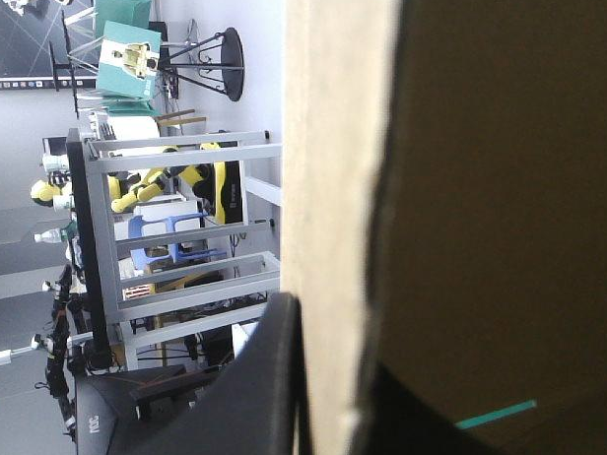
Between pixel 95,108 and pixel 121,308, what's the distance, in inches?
113.6
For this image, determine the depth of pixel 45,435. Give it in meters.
3.998
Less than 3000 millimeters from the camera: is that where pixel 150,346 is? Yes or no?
yes
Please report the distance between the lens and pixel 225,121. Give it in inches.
163.9
